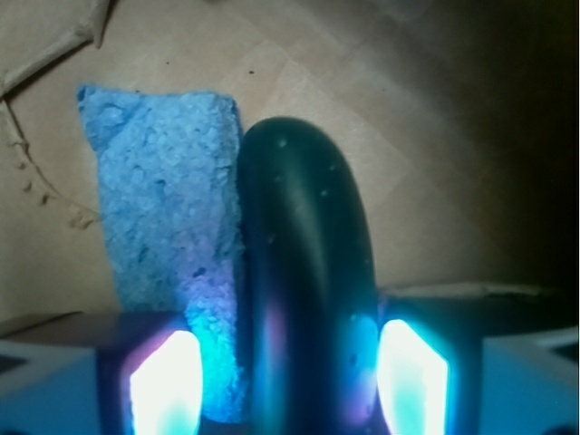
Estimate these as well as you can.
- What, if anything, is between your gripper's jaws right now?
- A dark, glossy, rounded object
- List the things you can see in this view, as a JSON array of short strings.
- ["dark glossy elongated object", "blue sponge-like piece", "thin dry stem", "brown cardboard-like surface", "gripper jaws"]
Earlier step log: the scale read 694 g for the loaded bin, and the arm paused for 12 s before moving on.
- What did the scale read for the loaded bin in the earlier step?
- 694 g
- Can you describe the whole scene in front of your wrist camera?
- A dark, shiny, elongated object with a rounded end lies between the gripper's jaws, next to a textured blue sponge-like piece. They are on a brown, cardboard-like surface, with a thin dry stem on the left. The upper right is in deep shadow, and bright bluish light glows on the jaws.
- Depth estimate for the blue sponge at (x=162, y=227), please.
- About 7.0 centimeters.
